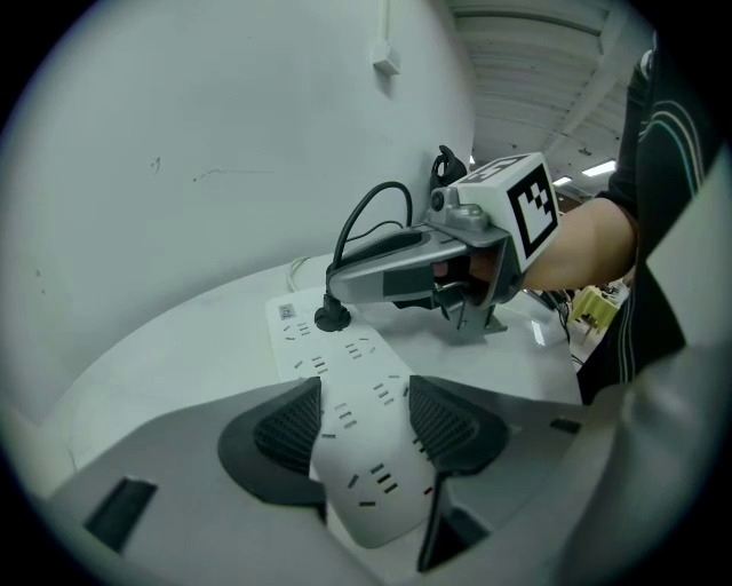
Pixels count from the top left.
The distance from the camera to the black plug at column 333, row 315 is 6.1 inches.
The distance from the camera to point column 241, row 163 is 8.4 inches.
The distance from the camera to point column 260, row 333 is 6.9 inches.
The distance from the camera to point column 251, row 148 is 8.4 inches.
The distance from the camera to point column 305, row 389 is 3.1 inches.
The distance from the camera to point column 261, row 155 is 9.2 inches.
